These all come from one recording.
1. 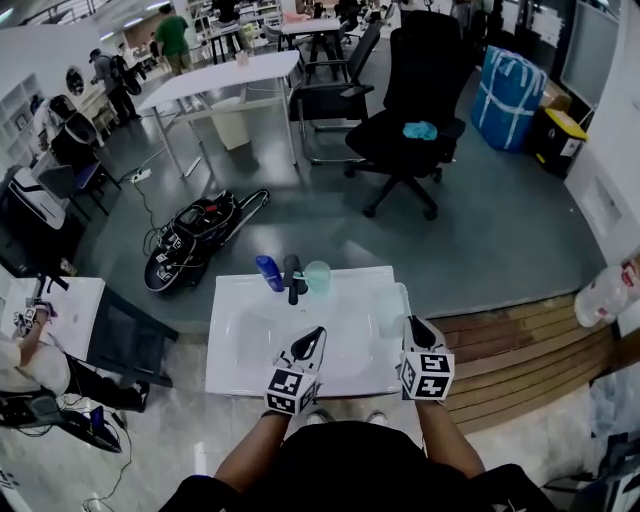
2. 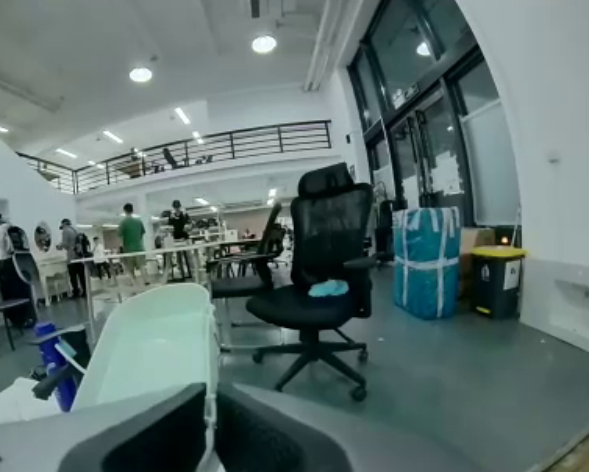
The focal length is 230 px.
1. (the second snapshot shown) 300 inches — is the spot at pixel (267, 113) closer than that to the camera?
Yes
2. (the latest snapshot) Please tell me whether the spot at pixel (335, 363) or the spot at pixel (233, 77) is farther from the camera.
The spot at pixel (233, 77)
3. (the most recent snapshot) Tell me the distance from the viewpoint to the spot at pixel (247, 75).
Around 207 inches
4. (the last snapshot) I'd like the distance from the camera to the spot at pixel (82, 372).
Around 9 inches
